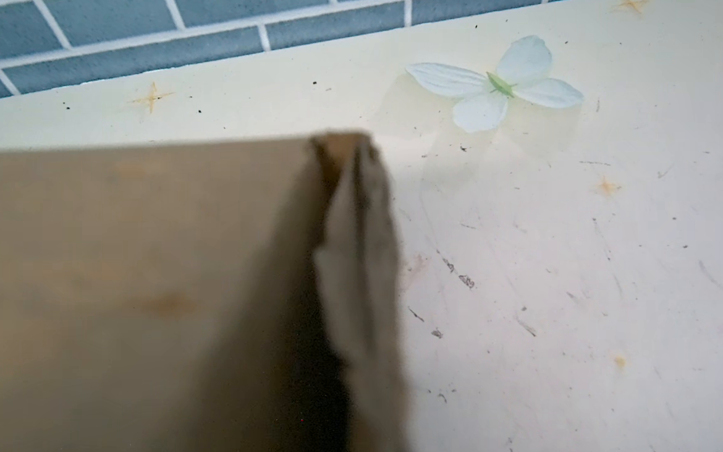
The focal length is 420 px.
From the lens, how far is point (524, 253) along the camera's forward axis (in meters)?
0.219

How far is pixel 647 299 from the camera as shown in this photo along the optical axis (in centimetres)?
19.7

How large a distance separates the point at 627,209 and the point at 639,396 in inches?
4.03

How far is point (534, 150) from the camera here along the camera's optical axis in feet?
0.875

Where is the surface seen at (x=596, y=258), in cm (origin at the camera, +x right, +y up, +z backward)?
(12.1, -1.7, -21.4)

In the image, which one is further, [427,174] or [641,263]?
[427,174]

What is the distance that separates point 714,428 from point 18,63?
1.691 ft

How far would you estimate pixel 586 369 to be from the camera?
17.8 cm

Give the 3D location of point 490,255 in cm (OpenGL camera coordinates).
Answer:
(6.9, -1.6, -22.0)

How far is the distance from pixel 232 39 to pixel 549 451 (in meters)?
0.373

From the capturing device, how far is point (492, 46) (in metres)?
0.339

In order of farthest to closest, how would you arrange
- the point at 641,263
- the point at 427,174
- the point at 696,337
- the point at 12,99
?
1. the point at 12,99
2. the point at 427,174
3. the point at 641,263
4. the point at 696,337

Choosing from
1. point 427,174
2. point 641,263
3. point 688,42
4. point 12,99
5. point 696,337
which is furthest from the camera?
point 12,99

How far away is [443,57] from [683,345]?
0.241 m

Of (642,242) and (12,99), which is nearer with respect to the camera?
(642,242)

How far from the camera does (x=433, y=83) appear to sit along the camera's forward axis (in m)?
0.316

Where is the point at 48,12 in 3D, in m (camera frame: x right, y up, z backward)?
(-0.237, 0.148, -0.349)

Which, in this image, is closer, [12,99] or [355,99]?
[355,99]

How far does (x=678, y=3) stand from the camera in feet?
1.169

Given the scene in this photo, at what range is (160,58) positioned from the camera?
38.5 cm

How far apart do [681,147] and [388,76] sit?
0.194 m

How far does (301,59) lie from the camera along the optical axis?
1.144ft

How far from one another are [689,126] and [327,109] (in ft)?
0.761
